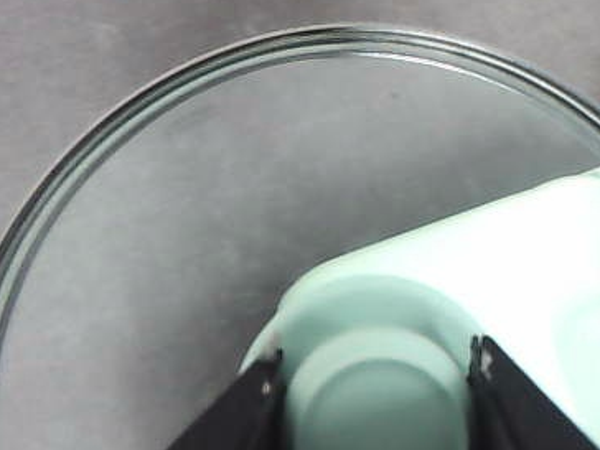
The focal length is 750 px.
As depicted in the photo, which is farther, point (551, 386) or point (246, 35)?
point (246, 35)

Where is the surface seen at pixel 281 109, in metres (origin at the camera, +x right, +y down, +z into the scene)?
(-0.011, -0.065, 0.419)

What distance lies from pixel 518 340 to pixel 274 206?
0.159 meters

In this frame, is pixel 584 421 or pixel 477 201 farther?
pixel 477 201

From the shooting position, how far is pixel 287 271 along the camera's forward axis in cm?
40.4

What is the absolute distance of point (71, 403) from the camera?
398mm

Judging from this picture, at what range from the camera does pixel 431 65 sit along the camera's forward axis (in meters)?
0.156

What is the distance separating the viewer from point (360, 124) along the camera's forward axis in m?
0.416

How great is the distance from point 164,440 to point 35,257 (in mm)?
263

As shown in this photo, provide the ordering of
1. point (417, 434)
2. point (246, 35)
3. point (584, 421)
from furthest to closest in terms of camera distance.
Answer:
point (246, 35) → point (584, 421) → point (417, 434)

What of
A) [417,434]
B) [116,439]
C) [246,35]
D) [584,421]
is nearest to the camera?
[417,434]

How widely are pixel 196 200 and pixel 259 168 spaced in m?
0.037

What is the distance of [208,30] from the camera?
1.404ft

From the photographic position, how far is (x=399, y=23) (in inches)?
16.70

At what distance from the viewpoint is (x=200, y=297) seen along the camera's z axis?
15.89 inches

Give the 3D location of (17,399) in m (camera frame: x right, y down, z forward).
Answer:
(-0.140, 0.087, 0.399)

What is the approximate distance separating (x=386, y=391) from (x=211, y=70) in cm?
7.6

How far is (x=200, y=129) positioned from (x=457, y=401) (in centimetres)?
33.1

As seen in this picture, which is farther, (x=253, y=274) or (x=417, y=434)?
(x=253, y=274)

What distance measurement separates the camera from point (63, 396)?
39.8cm

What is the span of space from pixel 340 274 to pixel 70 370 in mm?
167

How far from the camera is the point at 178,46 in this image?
427 millimetres

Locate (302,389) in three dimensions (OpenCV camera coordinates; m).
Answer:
(0.000, 0.024, 0.109)
